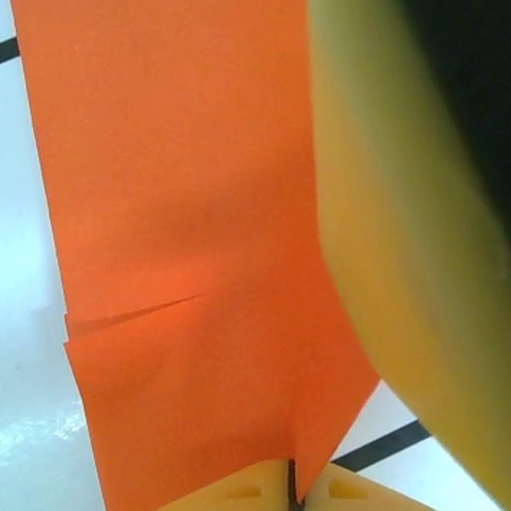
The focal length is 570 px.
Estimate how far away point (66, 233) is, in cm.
10.6
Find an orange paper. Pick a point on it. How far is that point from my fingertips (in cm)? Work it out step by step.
Where the fingertips would meet: pixel (296, 491), depth ≈ 9.4 cm
Orange paper: pixel (219, 360), depth ≈ 10.6 cm
Forward = object depth - fingertip depth = 10.6 - 9.4 = 1.2 cm
Right of the fingertips ≈ -1.4 cm
Down from the fingertips ≈ -2.0 cm
Distance = √(forward² + right² + down²) = √(1.2² + (-1.4)² + (-2.0)²) = 2.7 cm
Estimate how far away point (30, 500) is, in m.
0.104
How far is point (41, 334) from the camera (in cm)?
10.6
